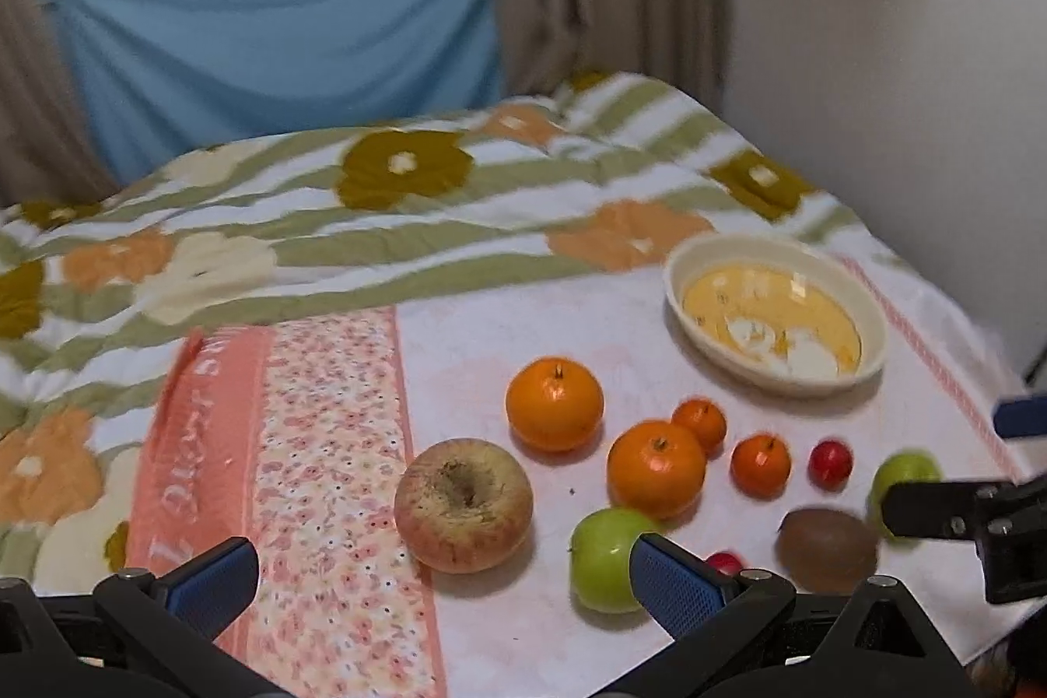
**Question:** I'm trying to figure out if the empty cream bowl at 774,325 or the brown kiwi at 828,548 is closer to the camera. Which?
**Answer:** That's the brown kiwi.

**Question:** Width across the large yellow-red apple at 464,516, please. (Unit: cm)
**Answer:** Just about 7 centimetres.

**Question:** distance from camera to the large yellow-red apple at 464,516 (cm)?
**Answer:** The depth is 28 centimetres.

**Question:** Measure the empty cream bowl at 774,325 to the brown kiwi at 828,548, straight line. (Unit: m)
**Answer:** 0.22 metres or so.

